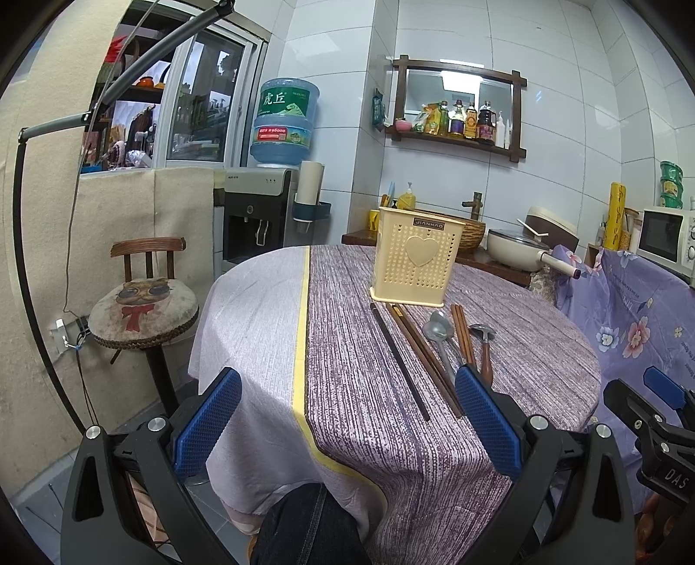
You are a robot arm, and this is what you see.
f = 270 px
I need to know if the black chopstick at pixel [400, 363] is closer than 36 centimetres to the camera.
Yes.
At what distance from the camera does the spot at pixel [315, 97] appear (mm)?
905 millimetres.
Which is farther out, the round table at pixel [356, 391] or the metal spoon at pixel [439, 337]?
That's the metal spoon.
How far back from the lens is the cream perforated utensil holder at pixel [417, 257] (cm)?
The camera is 42 centimetres from the cream perforated utensil holder at pixel [417, 257].
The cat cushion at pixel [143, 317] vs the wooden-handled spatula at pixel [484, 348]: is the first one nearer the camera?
No.
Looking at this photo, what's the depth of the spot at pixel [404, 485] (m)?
The spot at pixel [404, 485] sits about 0.18 metres away.
